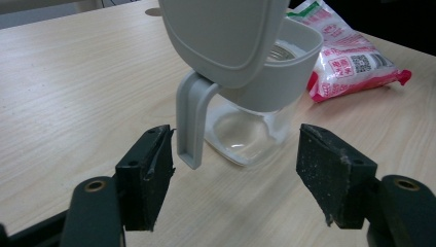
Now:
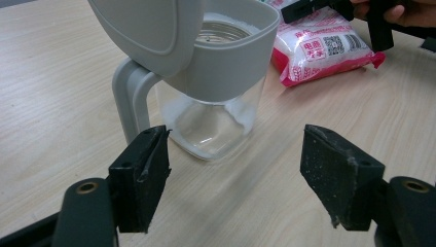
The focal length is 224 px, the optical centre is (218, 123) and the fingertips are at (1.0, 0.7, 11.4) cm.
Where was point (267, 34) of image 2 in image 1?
[313, 55]
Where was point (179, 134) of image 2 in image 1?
[218, 140]
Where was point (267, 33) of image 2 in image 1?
[313, 54]
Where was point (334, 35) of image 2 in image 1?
[360, 54]
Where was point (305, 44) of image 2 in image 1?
[333, 62]
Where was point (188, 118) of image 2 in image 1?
[226, 126]
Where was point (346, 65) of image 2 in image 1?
[372, 82]
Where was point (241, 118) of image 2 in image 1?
[275, 129]
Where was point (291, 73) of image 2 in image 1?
[320, 89]
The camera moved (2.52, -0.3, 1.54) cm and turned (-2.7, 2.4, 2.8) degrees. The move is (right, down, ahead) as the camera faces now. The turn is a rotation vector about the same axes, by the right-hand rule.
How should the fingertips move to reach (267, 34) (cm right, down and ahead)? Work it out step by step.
Match in image 1: (313, 55)
Lens distortion: small
With the camera's turn undone = (313, 55) rotated by (2.7, -2.4, -2.8) degrees = (300, 40)
Disparity in x = 300 − 267 = 33 px
Pixels from centre = 300 − 218 = 82 px
Depth = (focal length × move right − pixels from centre × move ahead) ÷ disparity = (224 × 2.52 − 82 × 1.54) ÷ 33 = (564.48 − 126.28) ÷ 33 = 438.2 ÷ 33 = 13.3 cm
Right of the camera = (x − centre x) × depth ÷ focal length = (267 − 218) × 13.3 ÷ 224 = 2.9 cm
Down from the camera = (y − centre y) × depth ÷ focal length = (34 − 123) × 13.3 ÷ 224 = -5.3 cm
Offset = (right, down, depth) − fingertips = (2.9, -5.3, 13.3) − (1.0, 0.7, 11.4) = (1.9, -6.0, 1.9) cm
Between the fingers? no
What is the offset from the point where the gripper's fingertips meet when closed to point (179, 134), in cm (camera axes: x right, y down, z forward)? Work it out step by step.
Match in image 1: (218, 140)
Lens distortion: small
With the camera's turn undone = (218, 140) rotated by (2.7, -2.4, -2.8) degrees = (209, 130)
Disparity in x = 209 − 179 = 30 px
Pixels from centre = 209 − 218 = -9 px
Depth = (focal length × move right − pixels from centre × move ahead) ÷ disparity = (224 × 2.52 − (-9) × 1.54) ÷ 30 = (564.48 − (-13.86)) ÷ 30 = 578.34 ÷ 30 = 19.3 cm
Right of the camera = (x − centre x) × depth ÷ focal length = (179 − 218) × 19.3 ÷ 224 = -3.4 cm
Down from the camera = (y − centre y) × depth ÷ focal length = (134 − 123) × 19.3 ÷ 224 = 0.9 cm
Offset = (right, down, depth) − fingertips = (-3.4, 0.9, 19.3) − (1.0, 0.7, 11.4) = (-4.4, 0.2, 7.9) cm
Between the fingers? no
